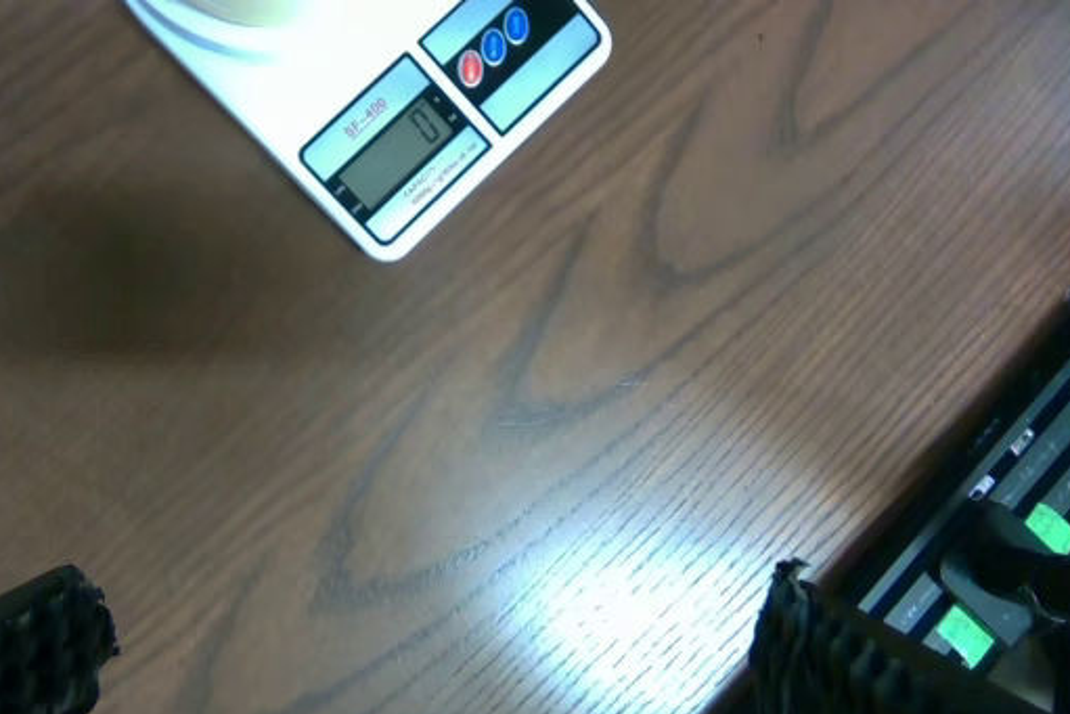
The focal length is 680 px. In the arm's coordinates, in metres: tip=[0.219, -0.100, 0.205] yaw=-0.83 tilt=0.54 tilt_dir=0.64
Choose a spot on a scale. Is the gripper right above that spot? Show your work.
Scale: pixel (392, 93)
Spot straight below the gripper: (406, 489)
Offset right in the picture ≈ -0.008 m
Offset up in the picture ≈ 0.173 m
Picture right, in the arm's axes = (cos(yaw), sin(yaw)) = (cos(-0.83), sin(-0.83)) = (0.675, -0.738)
Picture up, in the arm's axes = (-sin(yaw), cos(yaw)) = (0.738, 0.675)
Move = offset right × picture right + offset up × picture up = -0.008 × (0.675, -0.738) + 0.173 × (0.738, 0.675) = (0.122, 0.123) m
Goal = tip + move = (0.219, -0.100) + (0.122, 0.123) = (0.341, 0.023) m
Distance to move = √(0.122² + 0.123²) = 0.173 m
Lined up (within 0.02 m)? 0.173 ≥ 0.02, so no
